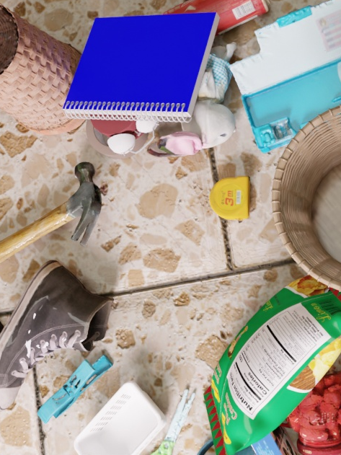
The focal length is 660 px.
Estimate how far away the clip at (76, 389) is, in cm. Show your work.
Endpoints: (40, 418), (106, 354)
True size ≈ 13.3 cm
Size in pixels = √((106 - 40)² + (418 - 354)²) = 92 px
Distance from the camera = focal length × true size / size in pixels = 660 × 13.3 / 92 = 95.4 cm
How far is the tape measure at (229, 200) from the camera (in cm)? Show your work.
Endpoints: (229, 177), (229, 220)
True size ≈ 6.3 cm
Size in pixels = 220 - 177 = 43 px
Distance from the camera = focal length × true size / size in pixels = 660 × 6.3 / 43 = 96.7 cm
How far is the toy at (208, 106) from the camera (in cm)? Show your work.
Endpoints: (223, 57), (157, 156)
True size ≈ 17.7 cm
Size in pixels = √((223 - 157)² + (156 - 57)²) = 119 px
Distance from the camera = focal length × true size / size in pixels = 660 × 17.7 / 119 = 98.2 cm
